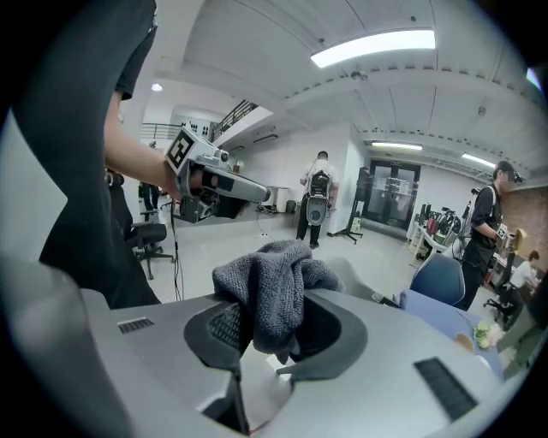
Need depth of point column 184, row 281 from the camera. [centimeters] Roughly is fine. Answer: About 121 centimeters.
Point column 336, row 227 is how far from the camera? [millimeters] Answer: About 3363 millimeters.
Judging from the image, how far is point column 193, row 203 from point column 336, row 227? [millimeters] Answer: About 3619 millimeters.
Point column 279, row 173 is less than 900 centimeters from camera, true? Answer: Yes.
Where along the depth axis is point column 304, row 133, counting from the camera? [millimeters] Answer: About 3431 millimeters.
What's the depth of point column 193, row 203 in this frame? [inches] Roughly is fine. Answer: About 7 inches.
